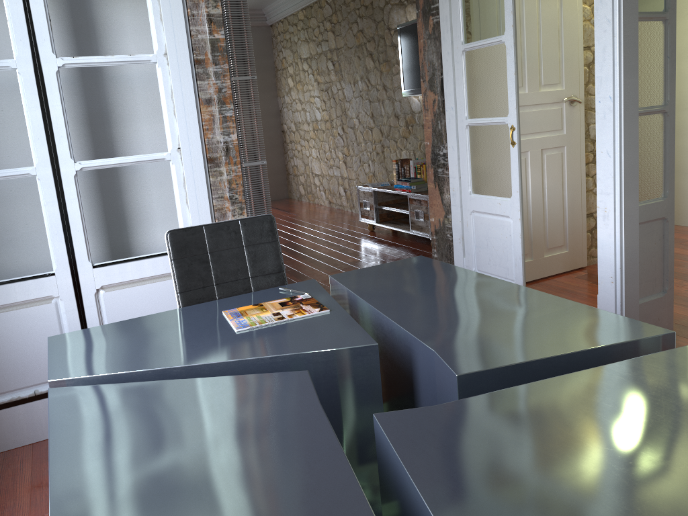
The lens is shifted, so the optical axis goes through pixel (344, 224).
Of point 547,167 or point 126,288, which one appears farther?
point 547,167

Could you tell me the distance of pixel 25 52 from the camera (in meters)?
2.39

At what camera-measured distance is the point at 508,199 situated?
3.34 m

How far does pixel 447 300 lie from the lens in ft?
6.28

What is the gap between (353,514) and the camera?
0.93 m

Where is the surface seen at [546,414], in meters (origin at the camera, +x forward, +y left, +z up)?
(1.17, -0.40, -0.37)

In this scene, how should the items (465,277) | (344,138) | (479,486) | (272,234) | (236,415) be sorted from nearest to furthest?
(479,486) < (236,415) < (465,277) < (272,234) < (344,138)

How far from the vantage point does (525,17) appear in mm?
3878

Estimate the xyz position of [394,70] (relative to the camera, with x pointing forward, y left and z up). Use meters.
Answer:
(6.43, -0.55, 1.67)

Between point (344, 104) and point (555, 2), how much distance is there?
3.94 meters

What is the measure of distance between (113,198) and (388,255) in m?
2.89

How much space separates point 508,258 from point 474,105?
909mm

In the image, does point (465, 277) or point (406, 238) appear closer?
point (465, 277)

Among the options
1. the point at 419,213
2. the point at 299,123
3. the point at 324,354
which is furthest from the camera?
the point at 299,123

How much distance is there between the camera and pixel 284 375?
1468 millimetres

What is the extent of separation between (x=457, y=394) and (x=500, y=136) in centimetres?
221

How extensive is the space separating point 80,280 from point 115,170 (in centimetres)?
61

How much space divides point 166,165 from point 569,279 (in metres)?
2.82

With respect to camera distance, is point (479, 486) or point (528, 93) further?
point (528, 93)

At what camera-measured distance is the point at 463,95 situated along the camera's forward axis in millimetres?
3532

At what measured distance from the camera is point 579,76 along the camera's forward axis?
4.15 meters

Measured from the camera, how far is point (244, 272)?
7.53ft

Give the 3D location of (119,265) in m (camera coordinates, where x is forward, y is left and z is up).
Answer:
(2.66, 1.00, -0.18)
